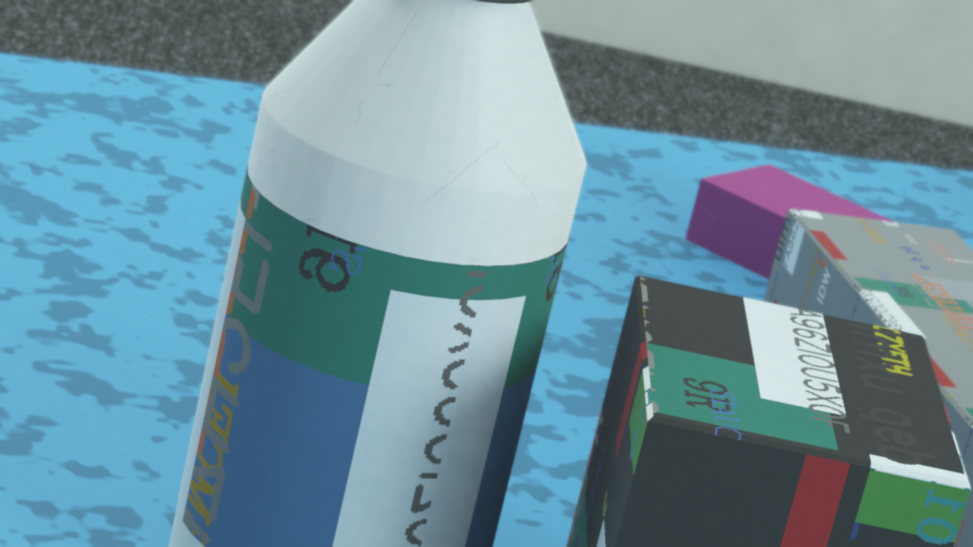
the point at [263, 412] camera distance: 0.592 m
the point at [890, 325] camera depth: 0.742 m
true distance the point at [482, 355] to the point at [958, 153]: 3.004 m
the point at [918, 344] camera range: 0.617 m
